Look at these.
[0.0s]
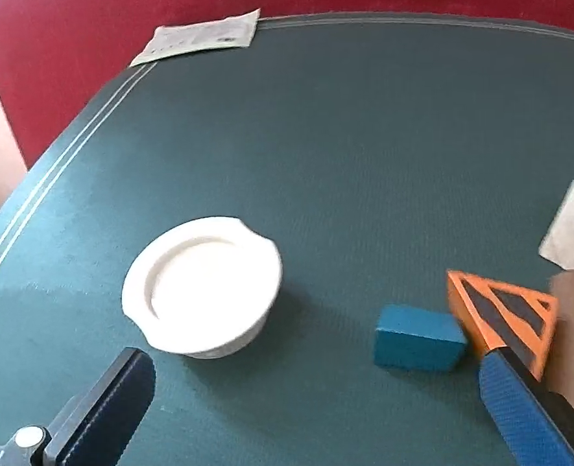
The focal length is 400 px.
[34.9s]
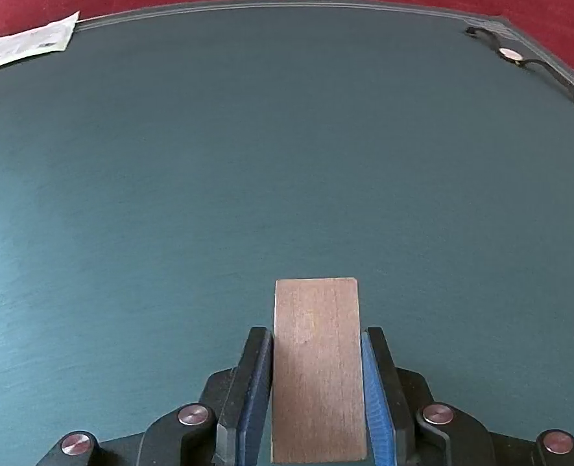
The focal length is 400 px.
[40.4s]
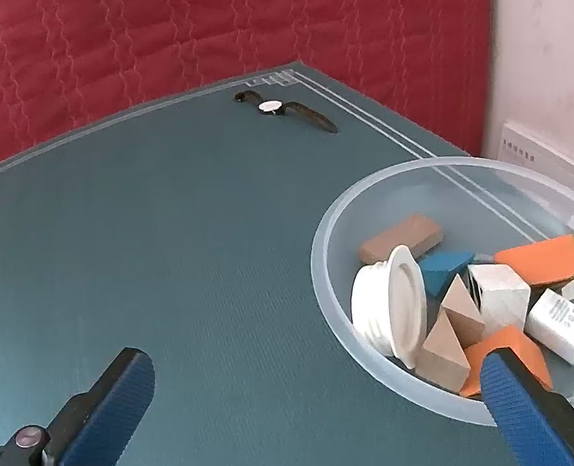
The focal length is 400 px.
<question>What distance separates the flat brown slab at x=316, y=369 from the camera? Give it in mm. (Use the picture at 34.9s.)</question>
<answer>112</answer>
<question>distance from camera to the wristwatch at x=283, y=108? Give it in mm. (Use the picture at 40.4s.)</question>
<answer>475</answer>
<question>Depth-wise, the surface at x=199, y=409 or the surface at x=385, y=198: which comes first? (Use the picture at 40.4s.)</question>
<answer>surface at x=199, y=409</answer>
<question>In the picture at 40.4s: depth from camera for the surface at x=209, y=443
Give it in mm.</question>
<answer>187</answer>
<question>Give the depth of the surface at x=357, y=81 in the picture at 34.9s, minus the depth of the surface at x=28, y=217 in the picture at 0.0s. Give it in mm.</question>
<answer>62</answer>
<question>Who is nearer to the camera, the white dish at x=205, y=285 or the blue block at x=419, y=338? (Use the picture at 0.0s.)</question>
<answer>blue block</answer>
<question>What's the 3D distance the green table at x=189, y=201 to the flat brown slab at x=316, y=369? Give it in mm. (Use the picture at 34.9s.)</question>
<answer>127</answer>
